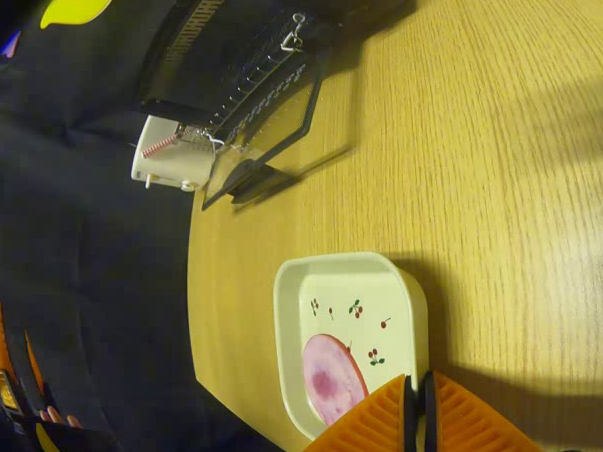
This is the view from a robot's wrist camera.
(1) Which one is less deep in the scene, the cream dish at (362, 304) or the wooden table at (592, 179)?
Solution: the wooden table
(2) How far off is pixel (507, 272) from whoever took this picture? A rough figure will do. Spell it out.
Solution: twelve centimetres
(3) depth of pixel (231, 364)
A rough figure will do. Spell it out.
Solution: forty centimetres
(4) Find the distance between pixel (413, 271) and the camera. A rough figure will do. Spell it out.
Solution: seventeen centimetres
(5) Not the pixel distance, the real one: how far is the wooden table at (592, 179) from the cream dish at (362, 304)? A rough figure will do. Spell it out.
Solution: fifteen centimetres
